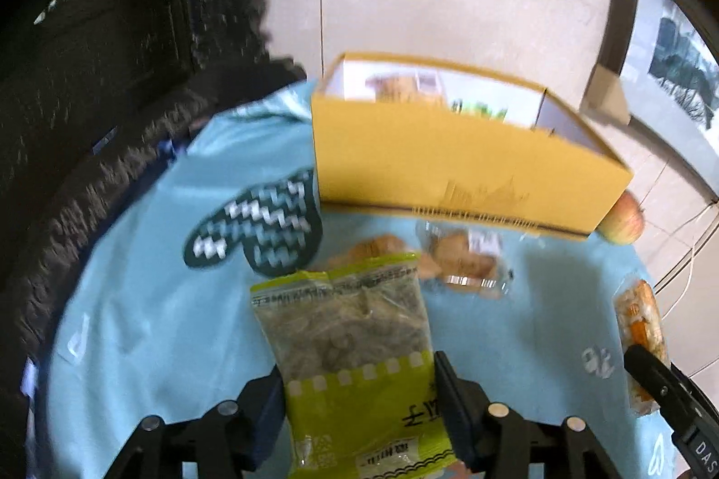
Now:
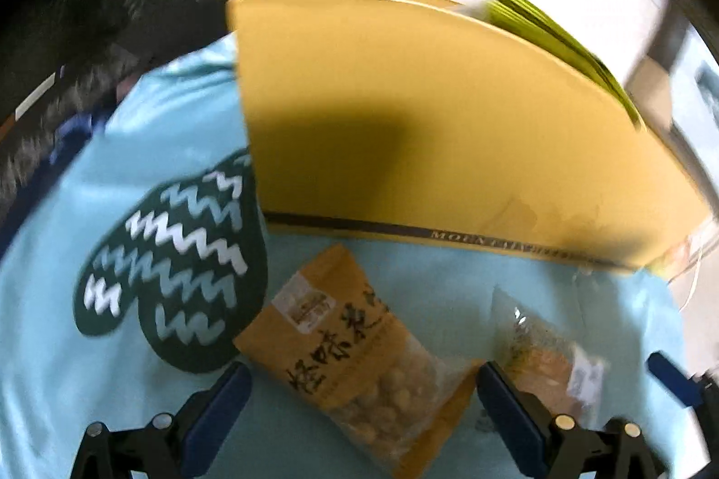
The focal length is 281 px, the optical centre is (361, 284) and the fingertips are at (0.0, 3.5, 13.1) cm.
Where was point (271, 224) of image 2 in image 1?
[324, 207]
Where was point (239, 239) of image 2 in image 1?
[304, 215]
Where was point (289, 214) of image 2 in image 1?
[340, 200]
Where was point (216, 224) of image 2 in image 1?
[290, 209]
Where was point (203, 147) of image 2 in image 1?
[274, 166]
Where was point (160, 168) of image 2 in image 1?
[245, 178]
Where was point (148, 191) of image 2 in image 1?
[240, 190]
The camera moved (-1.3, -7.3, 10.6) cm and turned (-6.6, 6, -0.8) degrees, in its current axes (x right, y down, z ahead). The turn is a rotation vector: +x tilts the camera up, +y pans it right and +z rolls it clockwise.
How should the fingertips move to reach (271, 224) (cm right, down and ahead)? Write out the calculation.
In image 1: (324, 207)
Lens distortion: small
With the camera's turn undone = (324, 207) rotated by (6.6, -6, 0.8) degrees = (293, 168)
Disparity in y = 168 - 224 = -56 px
Pixels from centre = 168 - 284 = -116 px
Depth = (focal length × move down - pixels from centre × move ahead) / disparity = (281 × (-7.3) - (-116) × 10.6) / (-56) = (-2051.3 - (-1229.6)) / (-56) = -821.7 / (-56) = 14.7 cm
Right of the camera ≈ -4.9 cm
Down from the camera ≈ -3.3 cm
From the fingertips = (right, down, depth) - fingertips = (-4.9, -3.3, 14.7) - (0.0, 3.5, 13.1) = (-4.9, -6.8, 1.6) cm
Between the fingers? no
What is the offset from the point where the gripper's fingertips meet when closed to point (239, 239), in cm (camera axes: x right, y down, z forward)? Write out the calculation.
In image 1: (304, 215)
Lens distortion: small
With the camera's turn undone = (304, 215) rotated by (6.6, -6, 0.8) degrees = (271, 176)
Disparity in y = 176 - 239 = -63 px
Pixels from centre = 176 - 284 = -108 px
Depth = (focal length × move down - pixels from centre × move ahead) / disparity = (281 × (-7.3) - (-108) × 10.6) / (-63) = (-2051.3 - (-1144.8)) / (-63) = -906.5 / (-63) = 14.4 cm
Right of the camera ≈ -6.8 cm
Down from the camera ≈ -2.5 cm
From the fingertips = (right, down, depth) - fingertips = (-6.8, -2.5, 14.4) - (0.0, 3.5, 13.1) = (-6.8, -6.0, 1.3) cm
Between the fingers? no
